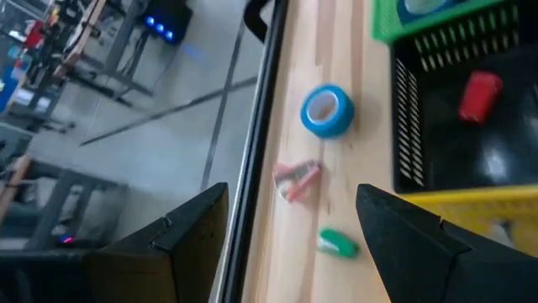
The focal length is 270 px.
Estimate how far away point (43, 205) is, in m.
2.278
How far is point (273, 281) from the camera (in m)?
0.309
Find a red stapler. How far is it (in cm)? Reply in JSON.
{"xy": [482, 95], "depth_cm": 22.2}
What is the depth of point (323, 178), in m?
0.317
